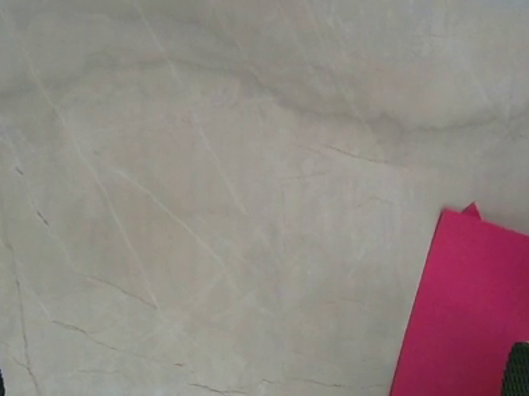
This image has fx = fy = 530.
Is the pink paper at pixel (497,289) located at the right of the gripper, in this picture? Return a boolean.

True

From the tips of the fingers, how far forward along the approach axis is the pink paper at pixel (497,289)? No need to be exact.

0.13 meters.

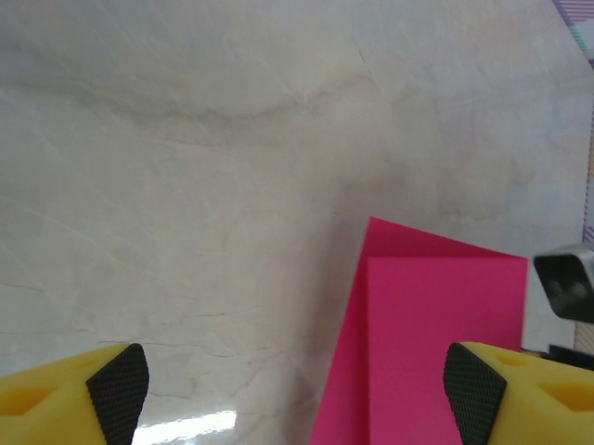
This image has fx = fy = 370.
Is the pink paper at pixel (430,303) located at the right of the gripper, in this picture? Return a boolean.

True

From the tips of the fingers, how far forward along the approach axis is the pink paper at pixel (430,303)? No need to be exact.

0.09 meters.

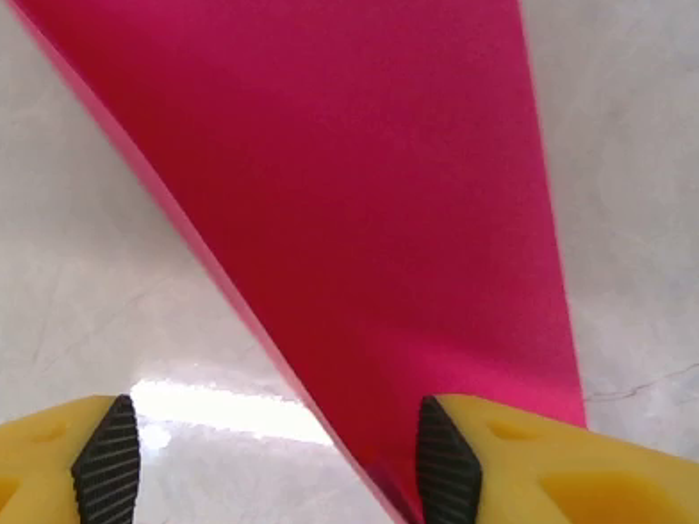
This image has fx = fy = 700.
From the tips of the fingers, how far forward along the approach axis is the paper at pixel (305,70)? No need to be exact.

0.04 meters.

